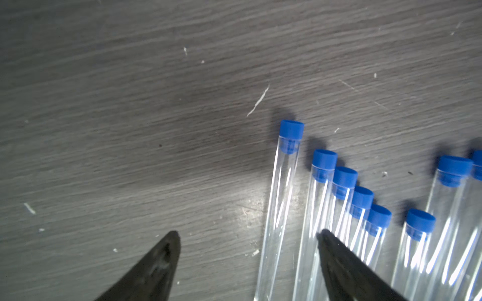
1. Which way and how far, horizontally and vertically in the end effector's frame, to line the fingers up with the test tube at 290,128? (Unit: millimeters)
31 millimeters right, 48 millimeters up
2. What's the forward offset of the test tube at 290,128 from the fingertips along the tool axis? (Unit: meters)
approximately 0.041 meters
